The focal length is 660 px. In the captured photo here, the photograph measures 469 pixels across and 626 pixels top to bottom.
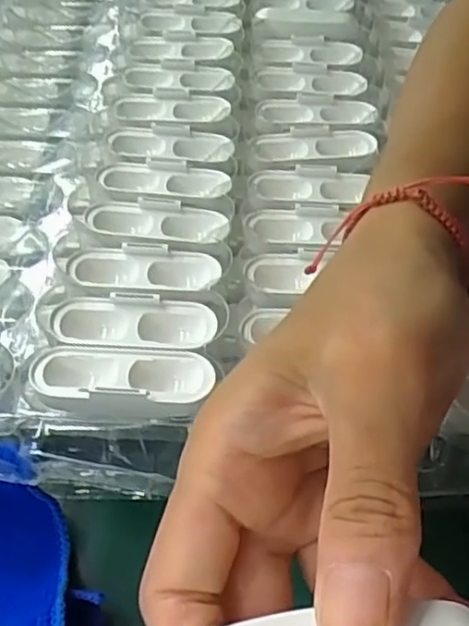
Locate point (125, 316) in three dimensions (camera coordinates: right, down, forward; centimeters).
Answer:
(-4.5, 0.2, 26.9)

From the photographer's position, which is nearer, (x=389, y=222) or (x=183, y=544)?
(x=183, y=544)

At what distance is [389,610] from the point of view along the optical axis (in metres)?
0.12

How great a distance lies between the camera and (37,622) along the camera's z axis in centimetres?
21.2

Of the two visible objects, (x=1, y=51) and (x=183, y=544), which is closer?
(x=183, y=544)

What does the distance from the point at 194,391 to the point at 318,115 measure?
20.1 centimetres

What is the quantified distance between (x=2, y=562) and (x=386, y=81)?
0.32 metres

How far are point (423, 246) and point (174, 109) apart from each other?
22.9cm

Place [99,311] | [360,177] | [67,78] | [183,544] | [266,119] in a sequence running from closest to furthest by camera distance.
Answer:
[183,544] → [99,311] → [360,177] → [266,119] → [67,78]

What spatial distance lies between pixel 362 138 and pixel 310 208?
0.07 meters

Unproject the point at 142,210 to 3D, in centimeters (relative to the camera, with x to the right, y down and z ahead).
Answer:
(-4.3, -4.8, 31.3)

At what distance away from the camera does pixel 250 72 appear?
1.283 feet

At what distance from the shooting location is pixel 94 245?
294mm

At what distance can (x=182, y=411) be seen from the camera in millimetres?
231

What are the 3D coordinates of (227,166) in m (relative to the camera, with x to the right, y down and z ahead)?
(-0.003, -0.074, 0.337)

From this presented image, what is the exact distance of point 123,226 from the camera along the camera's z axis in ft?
1.02

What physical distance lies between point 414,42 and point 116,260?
0.857 ft

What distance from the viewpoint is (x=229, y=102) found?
1.218 feet

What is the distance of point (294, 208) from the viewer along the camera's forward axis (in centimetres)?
31.5

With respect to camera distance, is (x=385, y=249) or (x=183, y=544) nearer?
(x=183, y=544)

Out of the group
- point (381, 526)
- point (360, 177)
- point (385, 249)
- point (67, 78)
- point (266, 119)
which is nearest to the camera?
point (381, 526)

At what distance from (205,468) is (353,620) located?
0.05 m

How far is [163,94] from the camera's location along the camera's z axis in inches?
14.84
